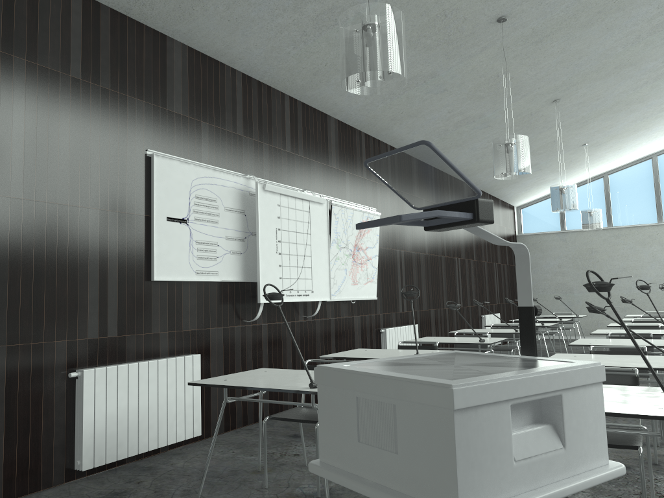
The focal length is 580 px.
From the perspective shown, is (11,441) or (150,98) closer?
(11,441)

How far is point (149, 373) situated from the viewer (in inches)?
162

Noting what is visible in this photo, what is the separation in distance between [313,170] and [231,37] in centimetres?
183

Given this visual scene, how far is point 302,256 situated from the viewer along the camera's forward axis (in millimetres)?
5625

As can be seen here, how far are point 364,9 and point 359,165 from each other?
435 centimetres

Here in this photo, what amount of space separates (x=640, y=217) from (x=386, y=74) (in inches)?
472

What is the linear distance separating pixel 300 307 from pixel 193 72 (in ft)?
8.18

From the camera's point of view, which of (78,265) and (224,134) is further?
(224,134)

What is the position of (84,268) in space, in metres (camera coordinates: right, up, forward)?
(-1.64, -0.13, 3.81)

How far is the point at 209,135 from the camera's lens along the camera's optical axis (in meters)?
4.98

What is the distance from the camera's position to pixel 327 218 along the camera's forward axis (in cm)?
609

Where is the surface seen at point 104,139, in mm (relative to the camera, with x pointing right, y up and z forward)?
(-1597, 772, 4042)

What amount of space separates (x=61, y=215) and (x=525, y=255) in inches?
120

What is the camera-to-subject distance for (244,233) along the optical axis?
204 inches

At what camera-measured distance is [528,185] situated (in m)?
12.6

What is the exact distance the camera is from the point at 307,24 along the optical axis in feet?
16.6

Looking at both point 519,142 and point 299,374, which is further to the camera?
point 519,142

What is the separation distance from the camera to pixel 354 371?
1443mm

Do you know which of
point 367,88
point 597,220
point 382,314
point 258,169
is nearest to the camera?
point 367,88

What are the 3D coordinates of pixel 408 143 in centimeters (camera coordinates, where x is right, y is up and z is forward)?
(111, 153, 834)

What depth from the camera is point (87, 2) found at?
160 inches

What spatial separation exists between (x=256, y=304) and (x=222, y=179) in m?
1.19

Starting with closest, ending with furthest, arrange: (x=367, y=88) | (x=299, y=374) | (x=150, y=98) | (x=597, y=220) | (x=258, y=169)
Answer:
(x=367, y=88), (x=299, y=374), (x=150, y=98), (x=258, y=169), (x=597, y=220)
